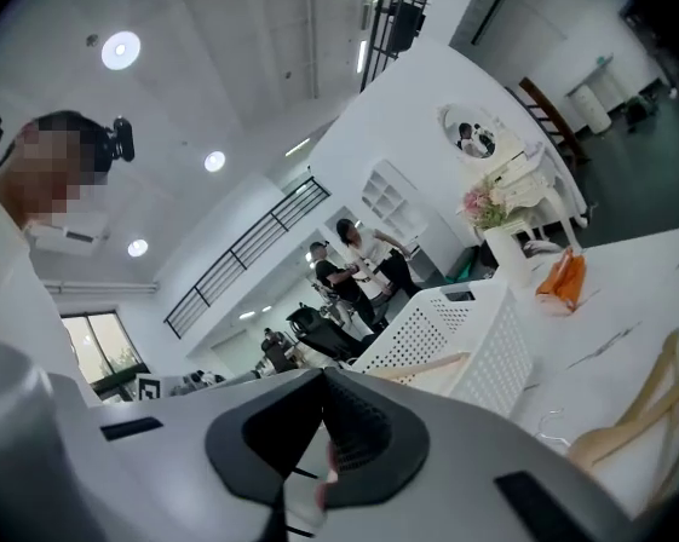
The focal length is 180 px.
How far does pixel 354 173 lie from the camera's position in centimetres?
319.0

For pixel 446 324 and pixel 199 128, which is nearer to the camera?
pixel 446 324

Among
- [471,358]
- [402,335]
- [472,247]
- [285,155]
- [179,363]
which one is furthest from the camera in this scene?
[285,155]

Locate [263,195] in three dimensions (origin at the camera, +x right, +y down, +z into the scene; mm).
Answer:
(-2011, -2051, 4490)

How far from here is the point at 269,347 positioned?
276.7 cm

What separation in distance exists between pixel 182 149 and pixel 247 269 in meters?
3.33

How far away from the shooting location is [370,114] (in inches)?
75.15

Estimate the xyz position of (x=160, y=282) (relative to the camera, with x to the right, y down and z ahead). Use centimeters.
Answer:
(-504.8, 27.2, 383.8)

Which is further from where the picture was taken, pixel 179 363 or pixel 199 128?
pixel 179 363

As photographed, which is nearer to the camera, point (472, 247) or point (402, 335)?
point (402, 335)

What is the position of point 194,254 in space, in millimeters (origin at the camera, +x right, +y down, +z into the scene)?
(-3882, -481, 4083)

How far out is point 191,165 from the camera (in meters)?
3.39

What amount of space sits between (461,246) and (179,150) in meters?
5.90

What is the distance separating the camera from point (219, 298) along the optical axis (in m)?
4.03

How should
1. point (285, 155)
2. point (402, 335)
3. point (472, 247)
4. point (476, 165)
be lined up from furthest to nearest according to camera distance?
point (285, 155)
point (472, 247)
point (476, 165)
point (402, 335)

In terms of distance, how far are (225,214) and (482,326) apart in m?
5.45

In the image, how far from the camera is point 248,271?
13.721 ft

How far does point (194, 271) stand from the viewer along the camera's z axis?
4.03 m

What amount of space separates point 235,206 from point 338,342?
4.78 meters

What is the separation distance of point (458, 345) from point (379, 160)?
2764mm

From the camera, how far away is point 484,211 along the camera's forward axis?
14.92 inches

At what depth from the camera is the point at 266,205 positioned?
4.46 m

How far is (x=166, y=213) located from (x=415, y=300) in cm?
593.3
